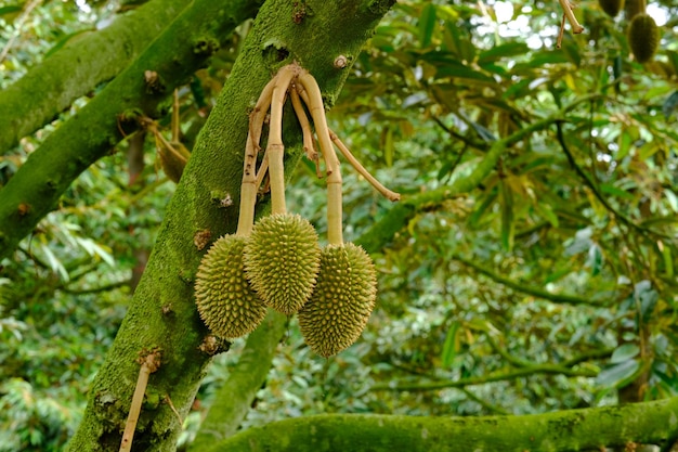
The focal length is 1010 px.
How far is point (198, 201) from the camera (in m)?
1.20
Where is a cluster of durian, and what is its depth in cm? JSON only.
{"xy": [288, 240], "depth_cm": 115.9}
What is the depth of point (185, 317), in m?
1.22
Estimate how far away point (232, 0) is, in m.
1.62
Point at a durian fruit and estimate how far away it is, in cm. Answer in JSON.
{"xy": [339, 299], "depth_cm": 120.7}
